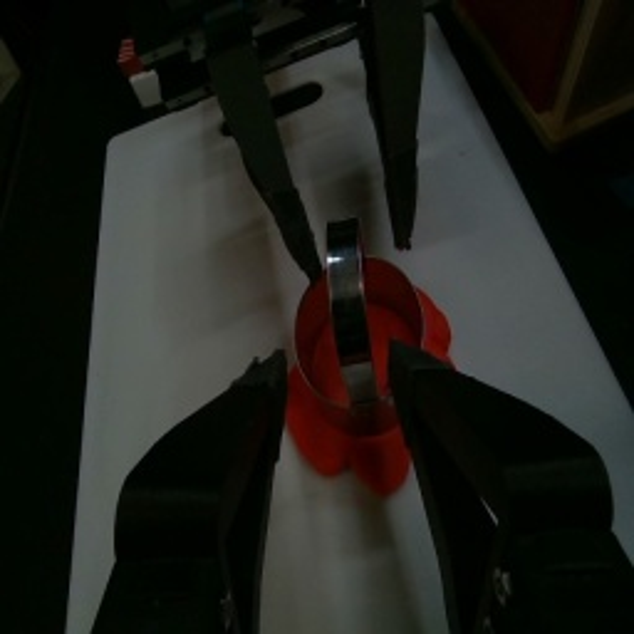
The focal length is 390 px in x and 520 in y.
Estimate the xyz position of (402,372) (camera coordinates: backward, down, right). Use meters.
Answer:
(-0.126, 0.013, 0.028)

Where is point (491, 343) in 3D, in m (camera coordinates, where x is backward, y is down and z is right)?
(-0.203, 0.010, 0.093)

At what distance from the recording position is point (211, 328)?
0.242 m

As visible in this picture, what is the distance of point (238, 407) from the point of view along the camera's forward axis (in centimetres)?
10.0

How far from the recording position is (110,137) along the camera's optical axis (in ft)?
1.139

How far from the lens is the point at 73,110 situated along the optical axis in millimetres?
376

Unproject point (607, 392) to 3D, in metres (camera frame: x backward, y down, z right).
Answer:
(-0.183, 0.027, 0.140)

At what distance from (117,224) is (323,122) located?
17.0 centimetres

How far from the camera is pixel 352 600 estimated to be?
170mm

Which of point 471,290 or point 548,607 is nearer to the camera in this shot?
point 548,607

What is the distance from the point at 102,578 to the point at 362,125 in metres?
0.269

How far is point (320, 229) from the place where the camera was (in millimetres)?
254

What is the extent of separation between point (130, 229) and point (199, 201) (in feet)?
0.185

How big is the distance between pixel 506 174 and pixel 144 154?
0.279 m

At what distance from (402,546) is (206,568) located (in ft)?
0.421

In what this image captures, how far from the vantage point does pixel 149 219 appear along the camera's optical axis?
0.294 meters

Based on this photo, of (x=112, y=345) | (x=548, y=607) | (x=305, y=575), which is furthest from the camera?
(x=112, y=345)

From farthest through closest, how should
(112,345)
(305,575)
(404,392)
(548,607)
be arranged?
(112,345) → (305,575) → (404,392) → (548,607)

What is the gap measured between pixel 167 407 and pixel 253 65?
0.494ft

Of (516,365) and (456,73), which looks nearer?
(516,365)

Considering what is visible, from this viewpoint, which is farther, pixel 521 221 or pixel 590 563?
pixel 521 221

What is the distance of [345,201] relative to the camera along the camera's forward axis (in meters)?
0.261

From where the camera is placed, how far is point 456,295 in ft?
0.712
